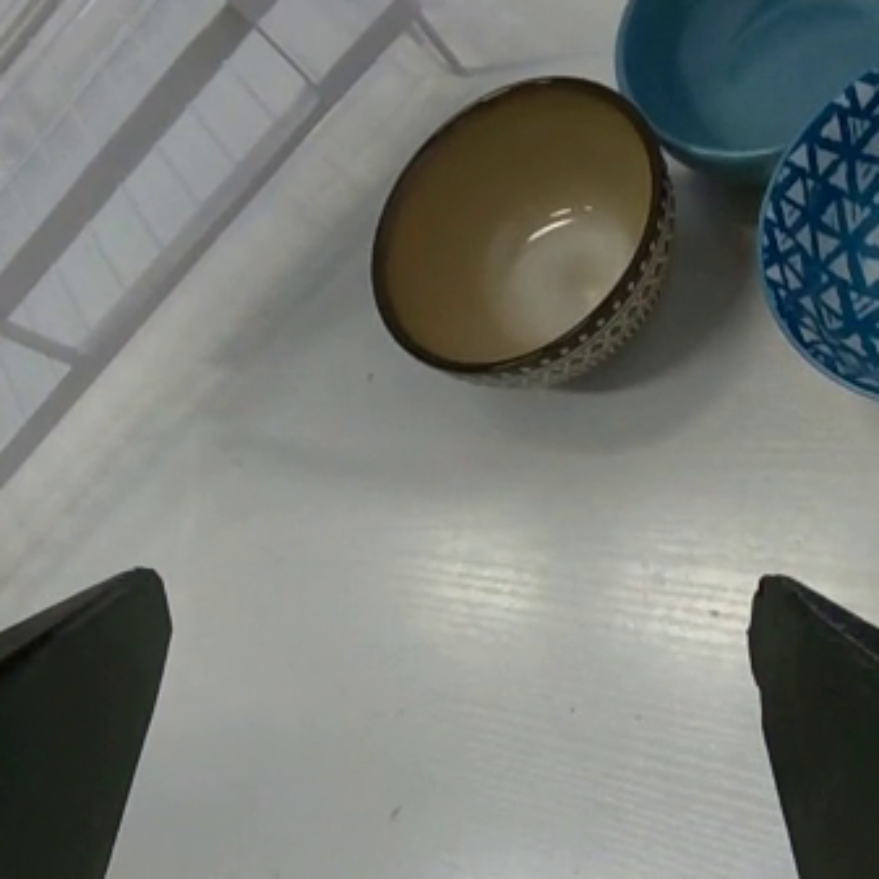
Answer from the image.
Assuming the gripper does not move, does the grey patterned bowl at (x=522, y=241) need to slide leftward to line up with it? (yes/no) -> Yes.
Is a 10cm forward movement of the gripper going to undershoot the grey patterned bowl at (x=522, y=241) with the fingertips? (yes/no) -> Yes.
